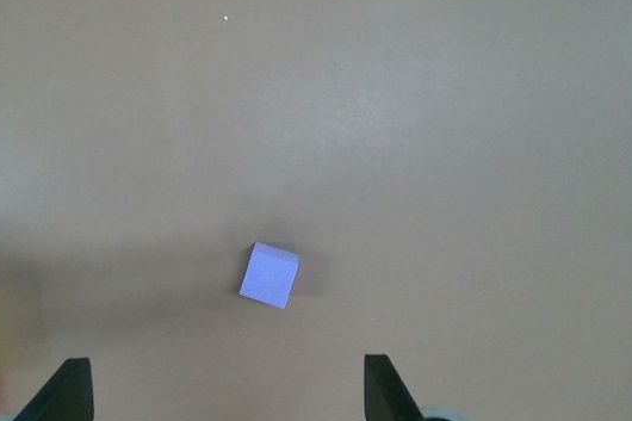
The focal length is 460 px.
> Find the depth of the purple block at [273, 266]. Use m.
Around 0.573m.
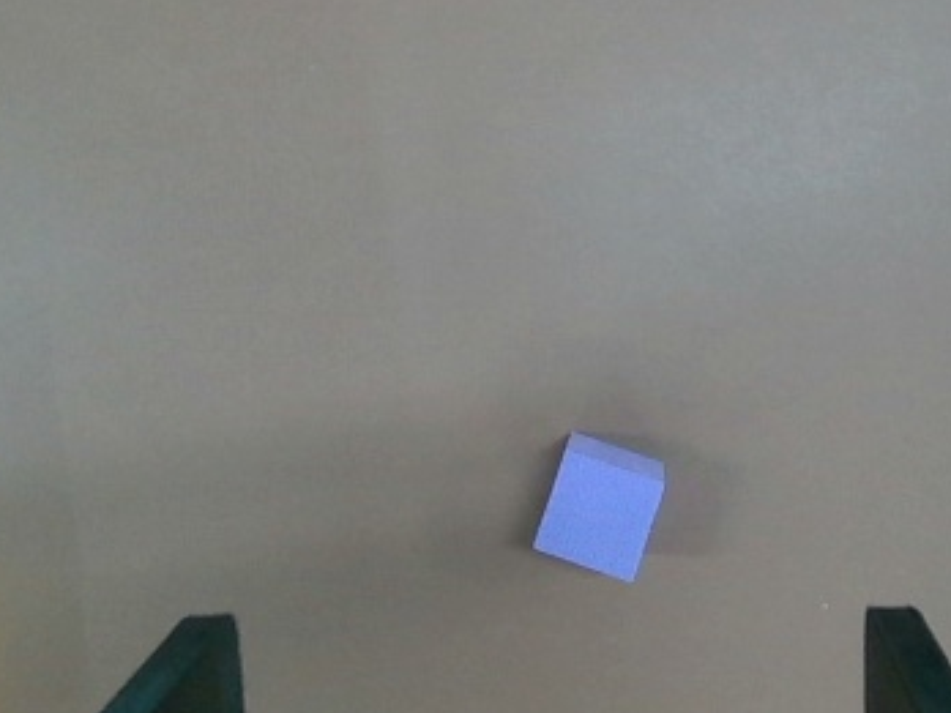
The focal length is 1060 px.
> Find the depth of the purple block at [608, 487]. Use m.
Around 0.596m.
